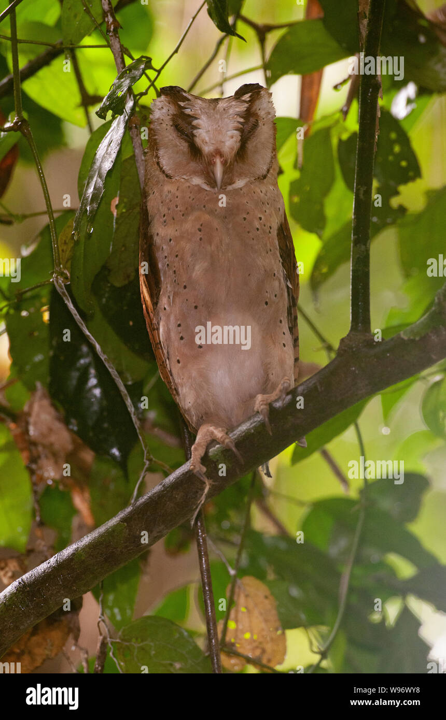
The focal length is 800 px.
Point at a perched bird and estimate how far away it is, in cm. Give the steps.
Position in the image: (218, 260)
Opposite edges: (206, 481), (209, 101)
Apparent size = sqrt((209 - 206)^2 + (481 - 101)^2) = 380 px
Physical size: about 23.5 cm
Depth = focal length * physical size / apparent size = 800 * 23.5 / 380 = 49.5 cm
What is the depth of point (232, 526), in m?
0.623
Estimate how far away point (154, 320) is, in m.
0.505
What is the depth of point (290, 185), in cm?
55.9
